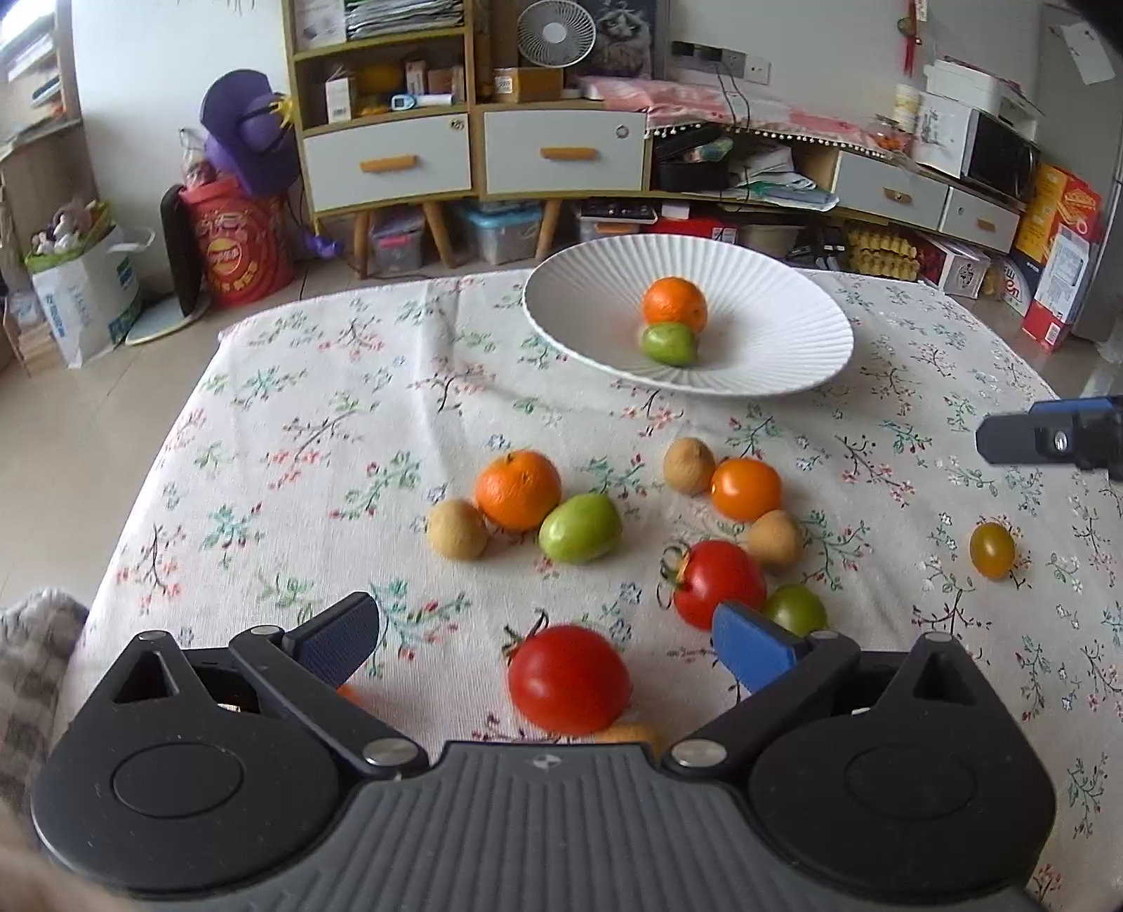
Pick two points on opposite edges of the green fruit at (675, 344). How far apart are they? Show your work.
Physical size: about 3.4 cm
Edges: (640, 343), (697, 346)
Apparent size = sqrt((697 - 640)^2 + (346 - 343)^2) = 57 px
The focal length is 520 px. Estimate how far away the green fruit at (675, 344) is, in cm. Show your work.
Distance from the camera = focal length * physical size / apparent size = 520 * 3.4 / 57 = 31.0 cm
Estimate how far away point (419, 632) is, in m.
0.200
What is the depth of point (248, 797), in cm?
4.6
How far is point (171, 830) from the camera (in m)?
0.036
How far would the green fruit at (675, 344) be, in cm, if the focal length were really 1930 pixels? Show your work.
Distance from the camera = focal length * physical size / apparent size = 1930 * 3.4 / 57 = 115.1 cm
